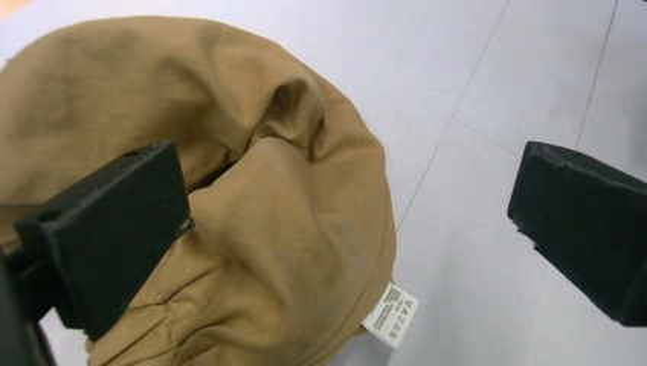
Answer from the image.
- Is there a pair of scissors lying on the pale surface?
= No, there isn't.
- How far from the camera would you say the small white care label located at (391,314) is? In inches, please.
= 5.7
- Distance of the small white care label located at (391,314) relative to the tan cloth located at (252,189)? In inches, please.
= 3.2
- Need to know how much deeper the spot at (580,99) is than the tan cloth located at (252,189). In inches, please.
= 5.3
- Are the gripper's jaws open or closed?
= Open
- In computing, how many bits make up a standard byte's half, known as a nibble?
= Four bits
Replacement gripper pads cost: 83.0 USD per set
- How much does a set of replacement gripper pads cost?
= 83.0 USD
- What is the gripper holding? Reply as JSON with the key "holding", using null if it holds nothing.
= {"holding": null}
